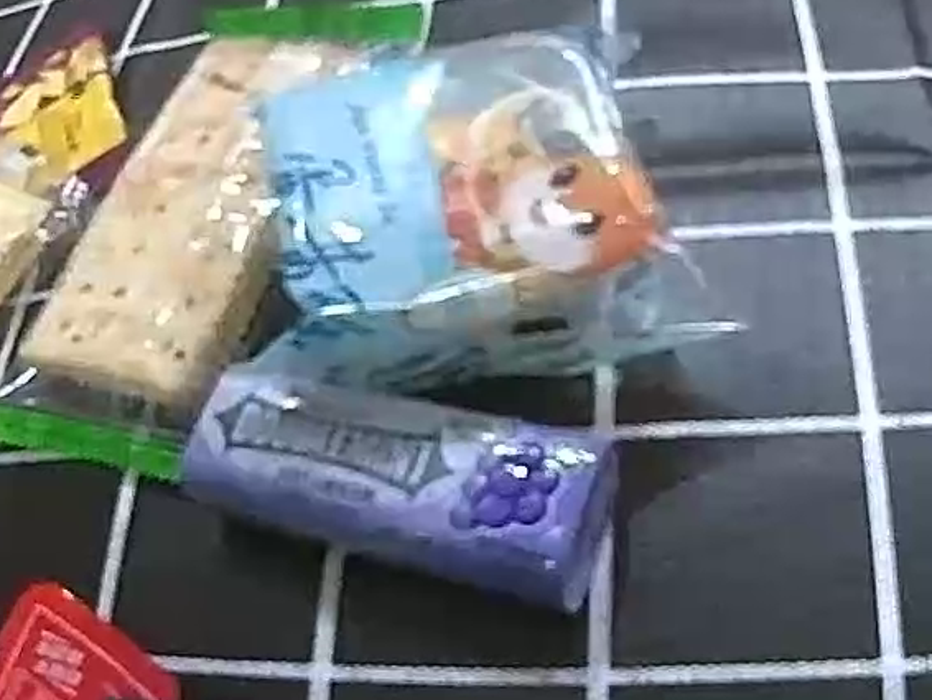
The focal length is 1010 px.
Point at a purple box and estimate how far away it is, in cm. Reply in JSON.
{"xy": [458, 494], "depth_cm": 16.3}
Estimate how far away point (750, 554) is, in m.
0.171
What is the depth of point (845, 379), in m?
0.182
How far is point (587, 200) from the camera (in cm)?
16.8
